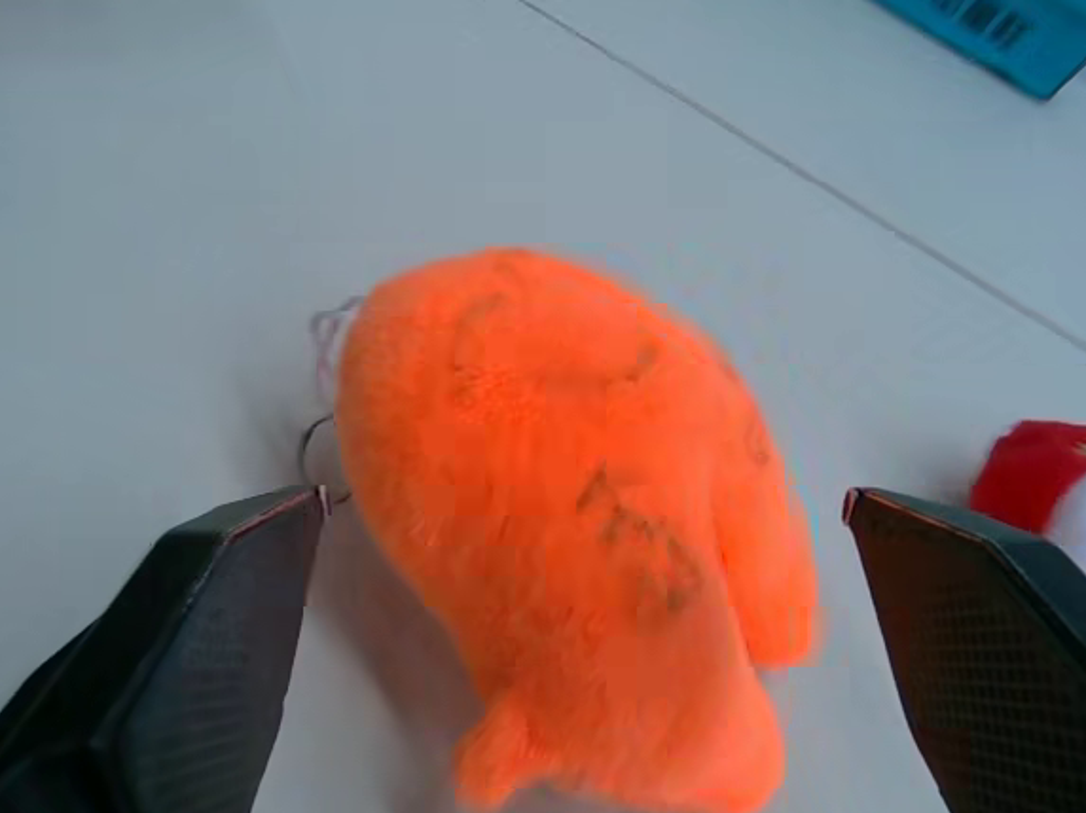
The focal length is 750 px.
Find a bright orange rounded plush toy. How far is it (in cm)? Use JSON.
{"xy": [584, 590], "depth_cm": 10.6}
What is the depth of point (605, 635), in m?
0.105
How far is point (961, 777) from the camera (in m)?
0.075
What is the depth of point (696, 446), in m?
0.121
